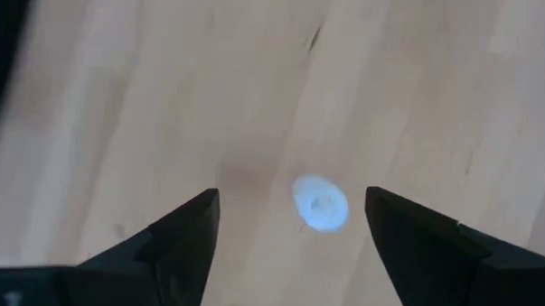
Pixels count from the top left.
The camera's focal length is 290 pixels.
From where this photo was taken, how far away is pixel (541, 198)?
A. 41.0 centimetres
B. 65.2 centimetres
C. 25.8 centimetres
C.
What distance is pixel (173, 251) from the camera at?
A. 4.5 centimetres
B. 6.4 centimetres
B.
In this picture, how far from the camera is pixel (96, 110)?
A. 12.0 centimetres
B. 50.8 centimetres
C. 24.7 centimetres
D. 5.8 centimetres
C.
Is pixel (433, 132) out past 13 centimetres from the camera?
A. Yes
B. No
A.
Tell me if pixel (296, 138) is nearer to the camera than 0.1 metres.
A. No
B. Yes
A.
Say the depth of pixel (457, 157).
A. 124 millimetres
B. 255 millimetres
B.
